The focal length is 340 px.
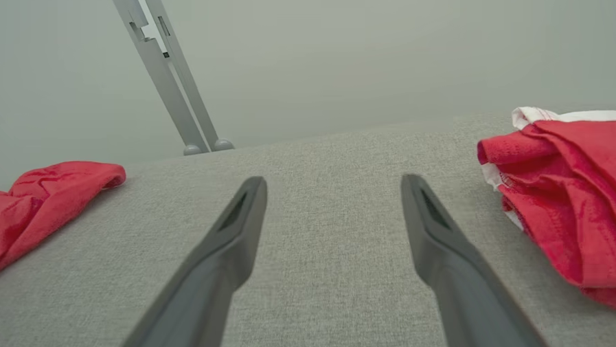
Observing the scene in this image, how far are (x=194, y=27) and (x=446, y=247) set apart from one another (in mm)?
660

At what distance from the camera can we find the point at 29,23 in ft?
2.066

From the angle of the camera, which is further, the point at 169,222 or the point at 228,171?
the point at 228,171

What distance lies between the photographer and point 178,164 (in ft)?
1.411

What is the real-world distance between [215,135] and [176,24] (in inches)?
9.41

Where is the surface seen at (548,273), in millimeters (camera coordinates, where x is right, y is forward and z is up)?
(142, 196, -59)

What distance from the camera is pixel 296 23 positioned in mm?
600

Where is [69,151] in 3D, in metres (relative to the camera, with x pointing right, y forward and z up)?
(-0.551, 0.792, 0.051)

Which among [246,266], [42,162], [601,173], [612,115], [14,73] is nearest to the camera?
[246,266]

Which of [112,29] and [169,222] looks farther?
[112,29]

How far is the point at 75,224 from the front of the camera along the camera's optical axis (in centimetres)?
34.7

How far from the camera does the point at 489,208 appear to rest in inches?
9.69

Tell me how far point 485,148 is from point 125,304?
273mm

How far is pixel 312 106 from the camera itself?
0.693 meters

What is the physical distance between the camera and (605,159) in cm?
18.1

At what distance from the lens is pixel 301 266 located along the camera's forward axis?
0.240 metres

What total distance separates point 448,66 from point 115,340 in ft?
2.088

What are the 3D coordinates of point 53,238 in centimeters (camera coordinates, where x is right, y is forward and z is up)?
(-24.6, 33.5, -6.3)

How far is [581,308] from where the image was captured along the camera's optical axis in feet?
0.578

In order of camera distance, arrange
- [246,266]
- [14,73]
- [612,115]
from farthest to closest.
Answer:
[14,73]
[612,115]
[246,266]

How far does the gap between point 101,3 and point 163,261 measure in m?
0.565

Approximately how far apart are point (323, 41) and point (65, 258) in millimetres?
506

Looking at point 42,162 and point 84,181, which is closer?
point 84,181
